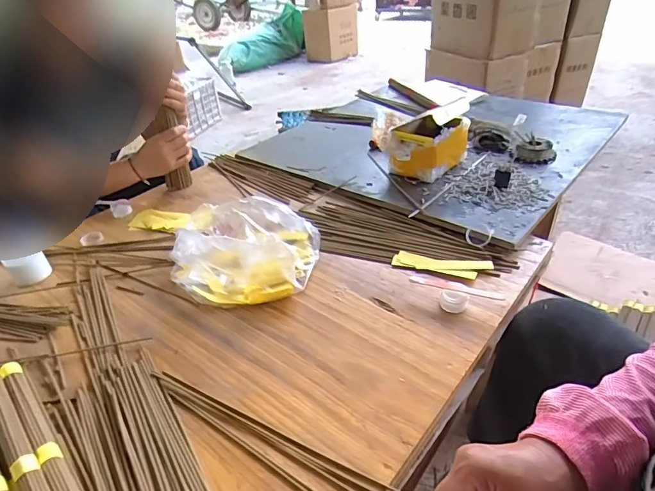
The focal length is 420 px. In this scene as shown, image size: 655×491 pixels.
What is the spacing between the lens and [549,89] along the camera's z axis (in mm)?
2033

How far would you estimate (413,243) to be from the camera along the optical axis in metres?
0.681

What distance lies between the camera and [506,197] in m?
0.740

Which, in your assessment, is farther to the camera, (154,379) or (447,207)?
(447,207)

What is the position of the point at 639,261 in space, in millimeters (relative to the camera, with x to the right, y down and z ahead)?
(915, 48, 1231)

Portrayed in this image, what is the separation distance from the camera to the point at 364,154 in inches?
37.37

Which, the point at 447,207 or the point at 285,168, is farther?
the point at 285,168

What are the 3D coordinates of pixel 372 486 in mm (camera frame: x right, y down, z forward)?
(41, 221, 385)

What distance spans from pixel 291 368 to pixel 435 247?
0.307 meters

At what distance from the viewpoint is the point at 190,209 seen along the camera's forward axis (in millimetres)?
865

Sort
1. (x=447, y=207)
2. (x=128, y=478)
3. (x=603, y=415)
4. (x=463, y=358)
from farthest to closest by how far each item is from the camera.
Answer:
1. (x=447, y=207)
2. (x=463, y=358)
3. (x=128, y=478)
4. (x=603, y=415)

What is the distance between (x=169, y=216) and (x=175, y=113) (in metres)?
0.216

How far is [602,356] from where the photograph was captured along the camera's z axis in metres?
0.476

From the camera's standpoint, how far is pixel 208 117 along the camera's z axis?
2.567m

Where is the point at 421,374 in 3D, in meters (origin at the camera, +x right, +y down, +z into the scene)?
(0.108, 0.148, 0.483)

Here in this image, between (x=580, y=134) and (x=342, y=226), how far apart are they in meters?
0.628

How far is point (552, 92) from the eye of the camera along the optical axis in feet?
6.769

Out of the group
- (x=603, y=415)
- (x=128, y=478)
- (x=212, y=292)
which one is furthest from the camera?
(x=212, y=292)

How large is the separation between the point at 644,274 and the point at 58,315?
1397mm

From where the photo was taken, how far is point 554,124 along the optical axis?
3.340 ft

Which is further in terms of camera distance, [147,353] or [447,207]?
[447,207]

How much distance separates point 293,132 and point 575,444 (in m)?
0.969

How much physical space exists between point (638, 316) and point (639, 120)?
173.1cm
